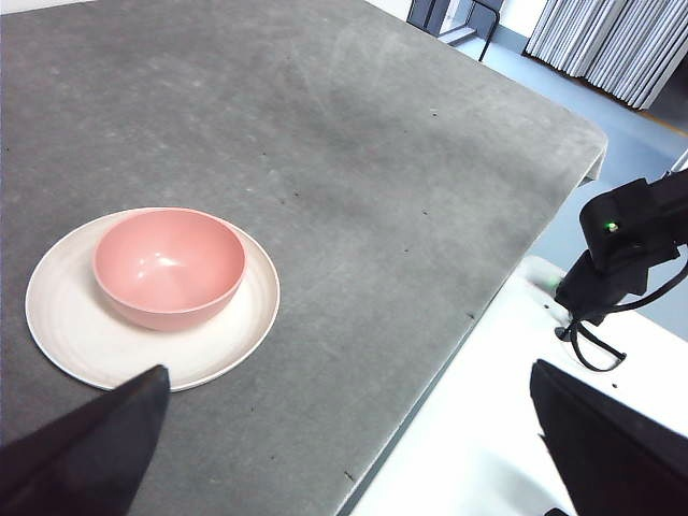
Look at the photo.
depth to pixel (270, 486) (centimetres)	36.0
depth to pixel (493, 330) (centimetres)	51.6
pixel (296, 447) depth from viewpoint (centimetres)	38.4
